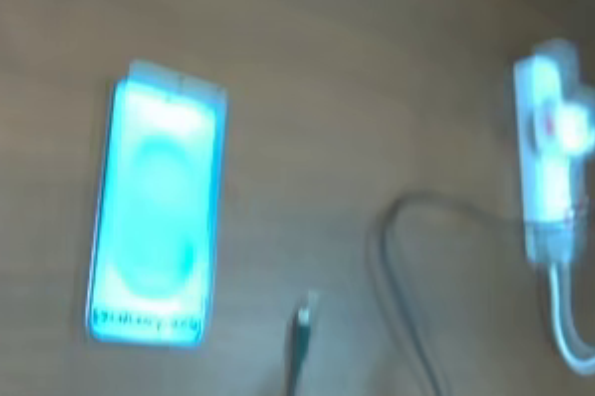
Along whichever side is longest, how long is the phone at pixel <150, 295>? Reply in plain English.
It measures roughly 16.3cm.
In this picture, how far from the camera is the phone at pixel <150, 295>? Reply in plain English.
Somewhere near 36.5cm.
